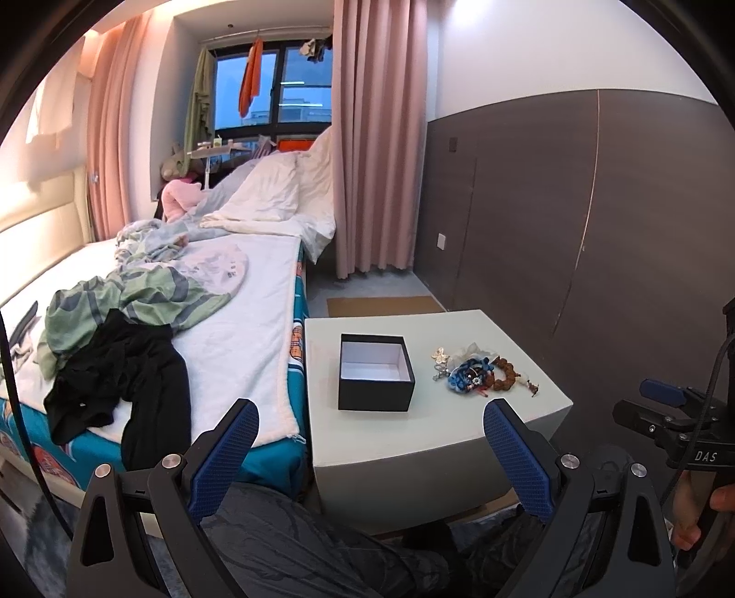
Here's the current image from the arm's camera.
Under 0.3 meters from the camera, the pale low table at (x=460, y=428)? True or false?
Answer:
False
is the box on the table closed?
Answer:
No, it's open.
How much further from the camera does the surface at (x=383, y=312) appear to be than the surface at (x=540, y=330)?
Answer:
0.72 meters
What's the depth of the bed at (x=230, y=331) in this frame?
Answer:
0.54 meters
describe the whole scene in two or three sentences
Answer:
It's a bedroom with an unmade bed on the left, strewn with rumpled bedding and clothes, and a window with pink curtains at the back. A pale low table in the middle has an open box, black outside and white inside, next to a small heap of beaded or corded accessories. Dark panels cover the lower part of the right wall, and black gripper fingers with blue pads show at the bottom.
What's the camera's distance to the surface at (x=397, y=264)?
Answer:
2.08 meters
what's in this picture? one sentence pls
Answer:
A bedroom seen past two gripper fingers, with a messy bed on the left and a pale low table holding an open box and a small pile of accessories.
